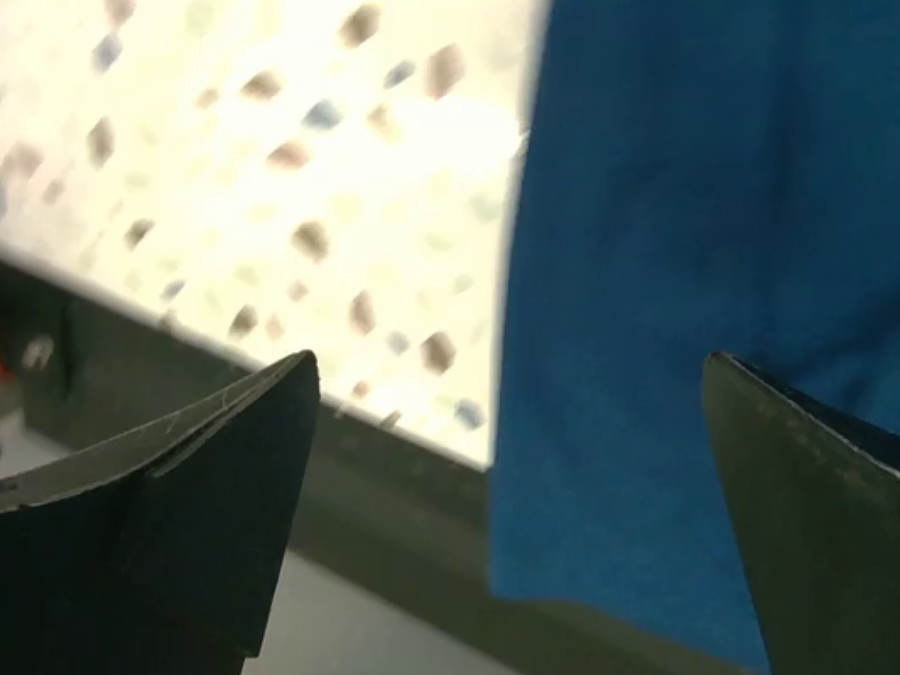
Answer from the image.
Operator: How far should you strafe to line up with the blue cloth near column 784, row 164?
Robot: 0.089 metres right, approximately.
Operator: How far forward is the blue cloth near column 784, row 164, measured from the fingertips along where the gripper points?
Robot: Roughly 0.088 metres.
